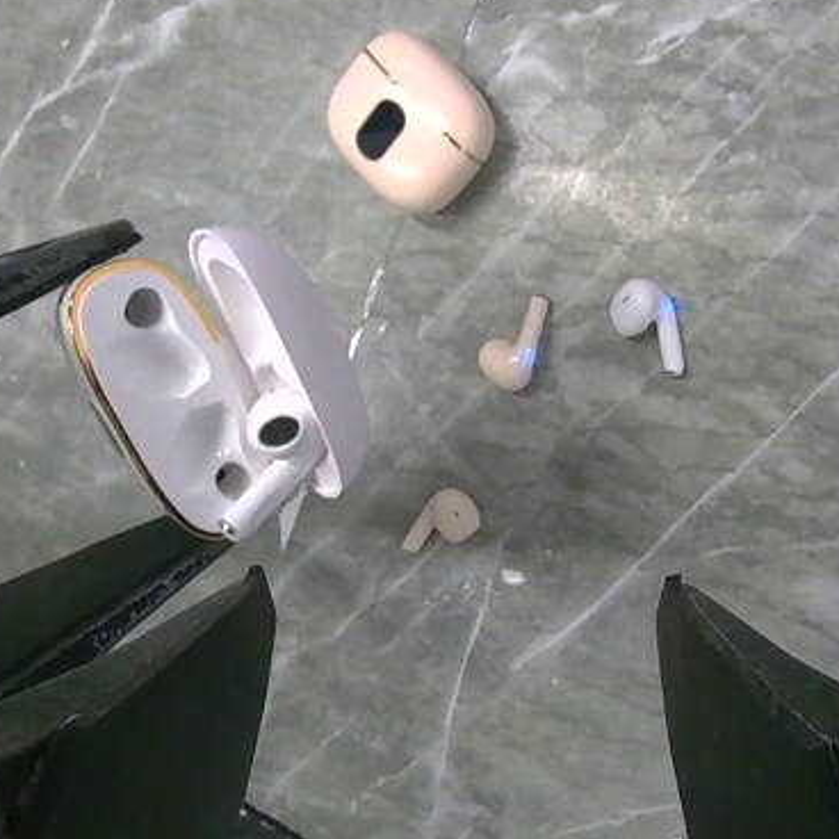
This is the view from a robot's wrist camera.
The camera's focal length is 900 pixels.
[request] Along the approach direction, how far is the beige earbud at (447, 516) past the fingertips?
[reply] 4.1 inches.
[request] Which way must you shift to be aligned with the white charging case at (235, 404): left or right?
[reply] Left.
[request] How far sideways must you move the gripper to be aligned with the white earbud at (641, 306)?
[reply] Right: 1.9 inches.
[request] The beige case at (413, 128) — how far ahead of the fingertips along the approach axis?
[reply] 7.0 inches.
[request] In this picture, the beige case at (413, 128) is left of the gripper or right?
[reply] Left.
[request] Should the TCP slide left or right to align with the beige earbud at (447, 516)?
[reply] Left.
